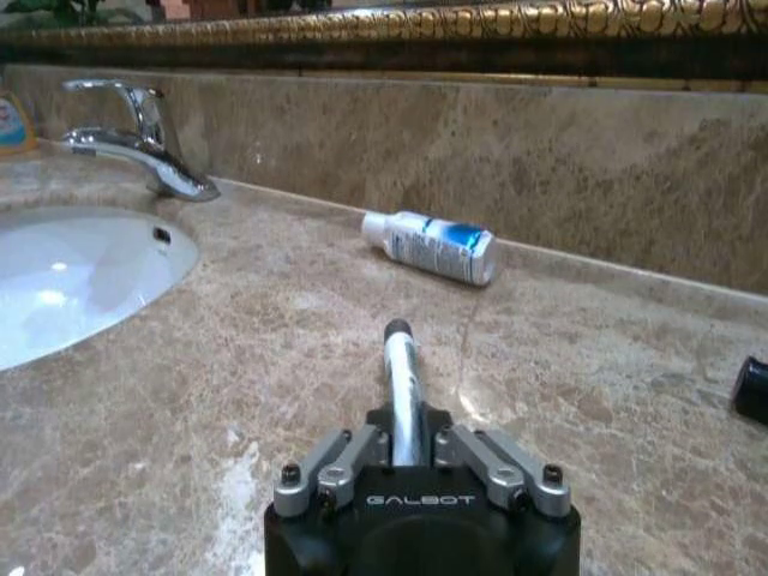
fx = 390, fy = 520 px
distance the chrome tap at (135,144) to the tube at (430,244)	439 mm
est. length of the tube at (430,244)	142 mm
closer to viewer the chrome tap at (135,144) vs the tube at (430,244)	the tube
